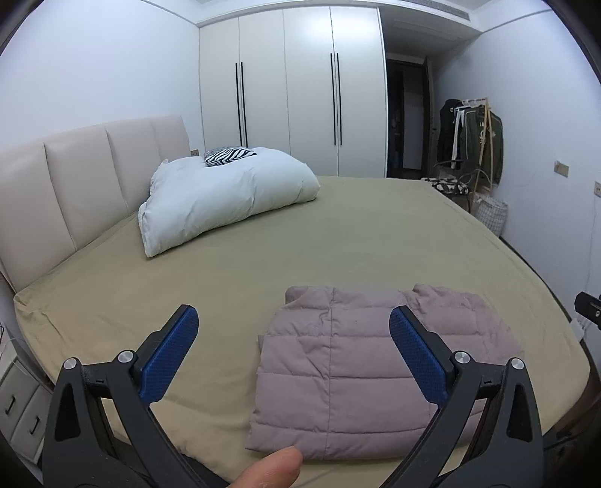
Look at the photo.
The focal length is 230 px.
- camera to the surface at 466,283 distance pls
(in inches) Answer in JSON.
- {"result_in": 19.3}
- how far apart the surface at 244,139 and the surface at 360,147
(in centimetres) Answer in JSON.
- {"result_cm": 119.8}
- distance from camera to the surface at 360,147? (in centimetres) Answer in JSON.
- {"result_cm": 213.2}
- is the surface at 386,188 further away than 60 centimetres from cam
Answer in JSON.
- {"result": true}
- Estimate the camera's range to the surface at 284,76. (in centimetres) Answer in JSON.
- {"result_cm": 184.1}
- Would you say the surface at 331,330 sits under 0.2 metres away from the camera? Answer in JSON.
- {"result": false}
